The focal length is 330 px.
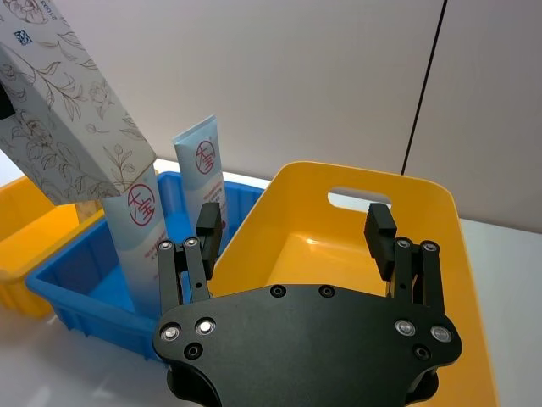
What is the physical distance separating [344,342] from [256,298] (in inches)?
1.36

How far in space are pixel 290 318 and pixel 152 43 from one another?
585 mm

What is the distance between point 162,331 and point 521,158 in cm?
51.1

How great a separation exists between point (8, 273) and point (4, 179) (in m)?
0.370

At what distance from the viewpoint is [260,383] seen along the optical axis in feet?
0.320

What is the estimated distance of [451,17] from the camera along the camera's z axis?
39.1 centimetres

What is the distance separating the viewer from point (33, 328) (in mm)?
370

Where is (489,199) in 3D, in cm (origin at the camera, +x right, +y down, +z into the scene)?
(32.5, -0.4, 49.3)

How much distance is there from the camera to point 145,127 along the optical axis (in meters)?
0.664

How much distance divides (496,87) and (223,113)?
400mm

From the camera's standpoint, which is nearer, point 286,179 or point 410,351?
point 410,351

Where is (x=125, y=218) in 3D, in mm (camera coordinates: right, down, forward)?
(-131, 14, 295)

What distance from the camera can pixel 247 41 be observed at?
0.501 meters

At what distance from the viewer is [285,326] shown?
0.113m

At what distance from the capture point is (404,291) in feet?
0.461

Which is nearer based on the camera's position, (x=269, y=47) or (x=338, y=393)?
(x=338, y=393)

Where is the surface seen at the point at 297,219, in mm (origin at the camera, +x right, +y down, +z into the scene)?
(36, 24, 482)

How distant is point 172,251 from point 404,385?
10.8 centimetres

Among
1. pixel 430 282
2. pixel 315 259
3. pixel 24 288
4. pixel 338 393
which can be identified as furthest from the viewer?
pixel 315 259

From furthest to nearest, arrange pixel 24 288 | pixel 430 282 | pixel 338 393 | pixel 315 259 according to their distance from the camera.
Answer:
pixel 315 259, pixel 24 288, pixel 430 282, pixel 338 393

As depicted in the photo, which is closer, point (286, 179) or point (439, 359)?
point (439, 359)

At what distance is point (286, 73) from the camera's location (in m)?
0.500

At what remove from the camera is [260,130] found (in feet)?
1.847
